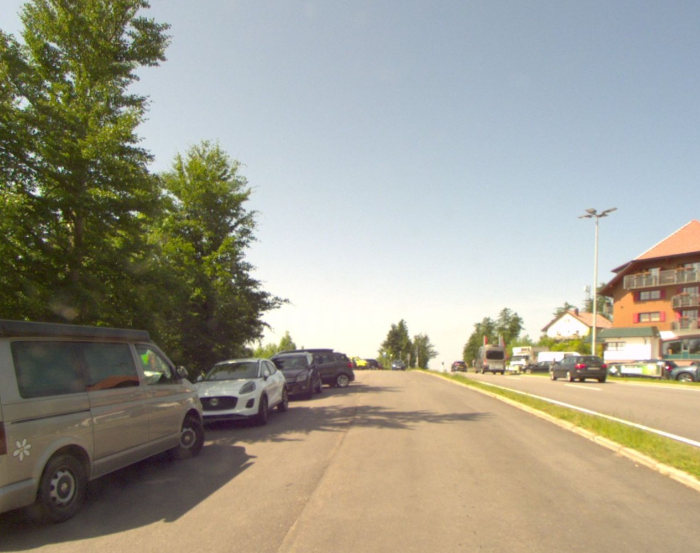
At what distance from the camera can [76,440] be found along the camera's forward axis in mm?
4837

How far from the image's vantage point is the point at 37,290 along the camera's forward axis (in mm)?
9813

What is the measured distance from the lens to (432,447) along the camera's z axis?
8.41 metres

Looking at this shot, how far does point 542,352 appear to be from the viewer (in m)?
70.7

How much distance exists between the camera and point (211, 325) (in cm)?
1730

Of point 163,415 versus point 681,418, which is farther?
point 681,418

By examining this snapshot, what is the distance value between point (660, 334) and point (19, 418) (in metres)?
75.6

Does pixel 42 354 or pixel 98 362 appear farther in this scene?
pixel 98 362

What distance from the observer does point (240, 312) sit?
686 inches

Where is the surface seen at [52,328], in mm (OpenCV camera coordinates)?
(-5888, 1010, 9462)

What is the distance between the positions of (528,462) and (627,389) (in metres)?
16.6

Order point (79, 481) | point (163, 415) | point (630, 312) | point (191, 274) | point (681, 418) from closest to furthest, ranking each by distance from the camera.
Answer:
point (79, 481) → point (163, 415) → point (681, 418) → point (191, 274) → point (630, 312)

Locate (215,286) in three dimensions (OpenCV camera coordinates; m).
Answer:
(-4.54, 0.36, 16.58)

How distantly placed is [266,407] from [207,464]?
3742 mm

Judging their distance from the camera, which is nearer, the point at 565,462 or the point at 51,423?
the point at 51,423

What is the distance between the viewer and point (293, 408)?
15074 mm

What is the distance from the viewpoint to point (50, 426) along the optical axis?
451cm

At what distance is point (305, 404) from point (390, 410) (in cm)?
366

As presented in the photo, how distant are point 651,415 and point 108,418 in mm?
12339

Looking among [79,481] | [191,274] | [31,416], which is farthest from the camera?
[191,274]

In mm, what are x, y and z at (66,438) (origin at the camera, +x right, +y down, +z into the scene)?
(-2893, 1630, 4708)

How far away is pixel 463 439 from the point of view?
9144 mm

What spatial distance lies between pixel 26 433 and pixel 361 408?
10.5 metres
